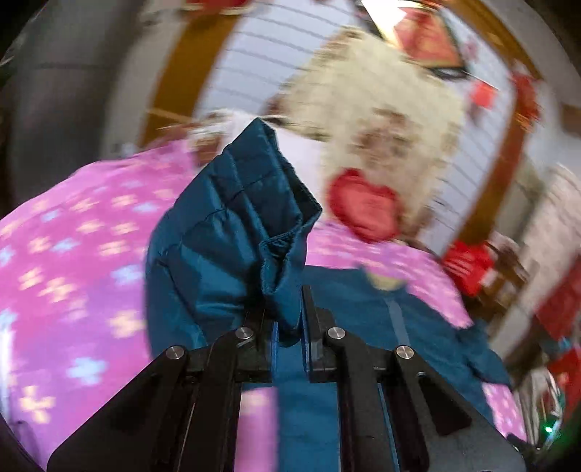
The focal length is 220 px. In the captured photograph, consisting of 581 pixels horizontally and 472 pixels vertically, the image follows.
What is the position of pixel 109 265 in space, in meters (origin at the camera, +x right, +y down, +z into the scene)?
(-0.259, 0.042, 0.248)

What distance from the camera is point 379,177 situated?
3.396 ft

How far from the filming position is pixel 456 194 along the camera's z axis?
1096 millimetres

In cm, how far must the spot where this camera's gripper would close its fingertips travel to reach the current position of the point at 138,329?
20.3

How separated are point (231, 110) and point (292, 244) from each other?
0.83m

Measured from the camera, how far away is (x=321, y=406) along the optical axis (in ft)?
0.66

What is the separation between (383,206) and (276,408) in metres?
1.02

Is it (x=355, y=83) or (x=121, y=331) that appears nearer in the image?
(x=121, y=331)

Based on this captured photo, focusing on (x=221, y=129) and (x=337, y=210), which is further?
(x=337, y=210)

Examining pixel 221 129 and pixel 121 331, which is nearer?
pixel 121 331

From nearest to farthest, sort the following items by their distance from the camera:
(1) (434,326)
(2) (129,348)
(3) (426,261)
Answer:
(2) (129,348)
(1) (434,326)
(3) (426,261)

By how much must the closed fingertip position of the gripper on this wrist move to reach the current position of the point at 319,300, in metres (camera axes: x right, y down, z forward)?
(0.054, 0.072, 0.236)

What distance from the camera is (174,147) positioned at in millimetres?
664

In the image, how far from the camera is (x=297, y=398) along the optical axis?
20.1cm

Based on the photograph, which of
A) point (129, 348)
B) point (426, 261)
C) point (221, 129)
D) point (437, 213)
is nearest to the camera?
point (129, 348)

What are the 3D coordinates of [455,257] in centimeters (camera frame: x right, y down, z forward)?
(113.9, 13.5, 119.5)

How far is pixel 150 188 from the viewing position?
452mm

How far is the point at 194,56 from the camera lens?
2.745 ft

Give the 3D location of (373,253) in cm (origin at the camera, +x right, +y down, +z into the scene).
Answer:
(32.5, 6.2, 80.0)

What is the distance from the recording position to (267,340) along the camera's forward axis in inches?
2.93

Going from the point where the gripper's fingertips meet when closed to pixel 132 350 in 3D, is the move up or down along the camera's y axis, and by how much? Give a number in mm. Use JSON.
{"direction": "down", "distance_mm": 89}

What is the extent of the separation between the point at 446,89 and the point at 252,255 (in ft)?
4.26

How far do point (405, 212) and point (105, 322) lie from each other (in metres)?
1.22

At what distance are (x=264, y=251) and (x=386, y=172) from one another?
1105 mm

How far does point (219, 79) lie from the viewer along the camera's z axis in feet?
3.00

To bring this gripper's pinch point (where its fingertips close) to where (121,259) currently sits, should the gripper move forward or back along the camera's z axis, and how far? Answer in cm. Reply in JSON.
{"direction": "forward", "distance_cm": 14.2}
